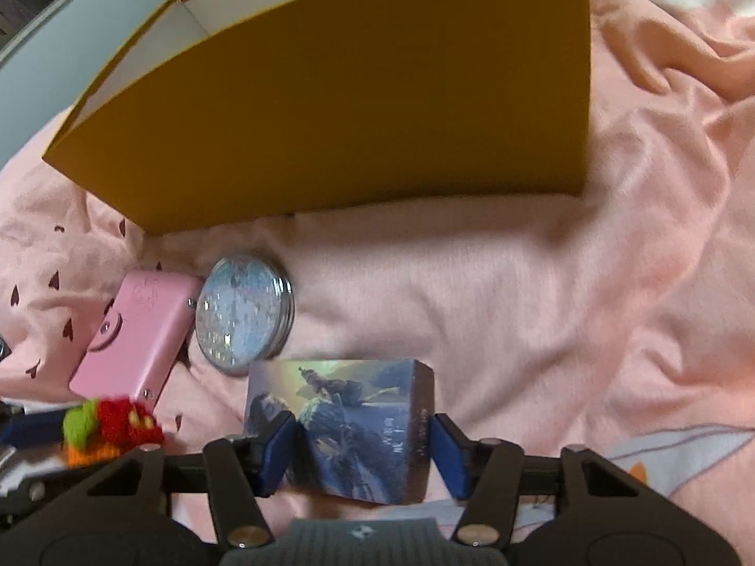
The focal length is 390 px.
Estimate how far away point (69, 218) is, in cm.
24.3
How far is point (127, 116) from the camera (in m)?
0.142
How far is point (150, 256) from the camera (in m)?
0.265
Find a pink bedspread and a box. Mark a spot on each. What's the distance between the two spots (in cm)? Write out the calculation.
Pink bedspread: at (604, 317), depth ≈ 12.7 cm
Box: at (363, 413), depth ≈ 13.0 cm
Difference across the image ≈ 9.6 cm
Depth difference = 13.0 - 12.7 = 0.3 cm
Distance = √(difference across the image² + depth difference²) = √(9.6² + 0.3²) = 9.6 cm
